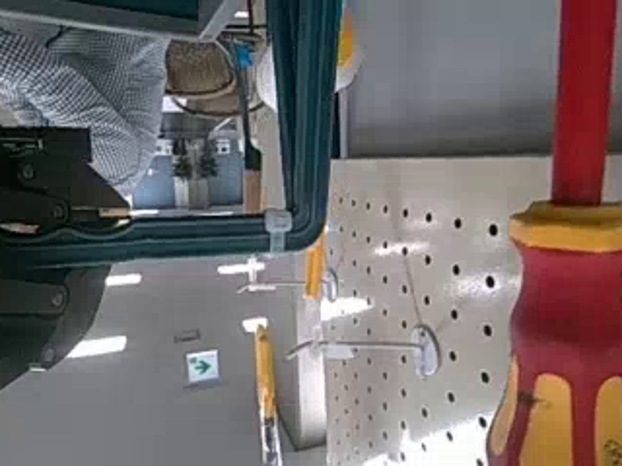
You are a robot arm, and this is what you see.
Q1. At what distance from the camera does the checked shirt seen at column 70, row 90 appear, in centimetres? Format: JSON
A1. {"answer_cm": 84.2}

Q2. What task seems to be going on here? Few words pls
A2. Handling tools at a pegboard

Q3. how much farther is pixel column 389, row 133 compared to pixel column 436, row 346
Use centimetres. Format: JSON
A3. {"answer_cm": 9.4}

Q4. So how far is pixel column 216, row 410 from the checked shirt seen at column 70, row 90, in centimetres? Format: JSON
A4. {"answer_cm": 247.9}

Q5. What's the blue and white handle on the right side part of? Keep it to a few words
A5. It's red and yellow, looks like a screwdriver

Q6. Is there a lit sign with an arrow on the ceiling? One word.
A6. Yes

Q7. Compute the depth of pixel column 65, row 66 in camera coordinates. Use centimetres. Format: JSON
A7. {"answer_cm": 82.9}

